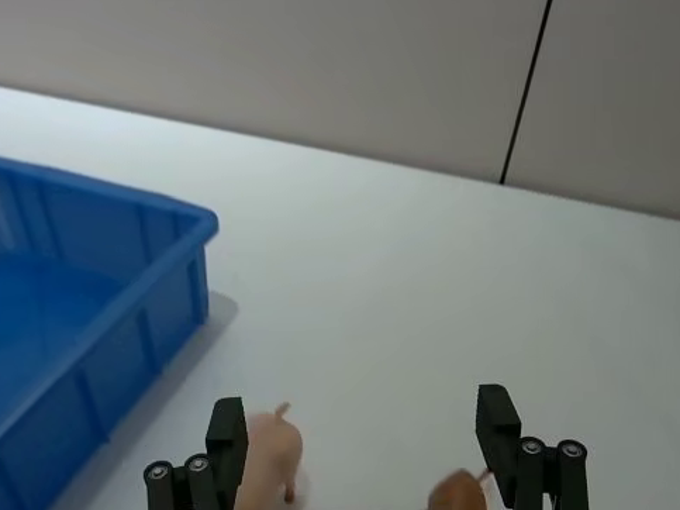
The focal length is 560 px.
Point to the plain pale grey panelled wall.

column 249, row 27

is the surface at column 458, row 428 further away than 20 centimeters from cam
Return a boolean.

True

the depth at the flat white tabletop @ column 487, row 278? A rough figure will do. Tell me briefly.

41 centimeters or so.

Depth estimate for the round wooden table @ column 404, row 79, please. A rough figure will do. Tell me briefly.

I can't spot any round wooden table.

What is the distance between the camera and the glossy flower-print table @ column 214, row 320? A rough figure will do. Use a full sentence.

The camera can't see the glossy flower-print table from here.

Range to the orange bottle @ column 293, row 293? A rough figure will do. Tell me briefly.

I can't see the orange bottle here.

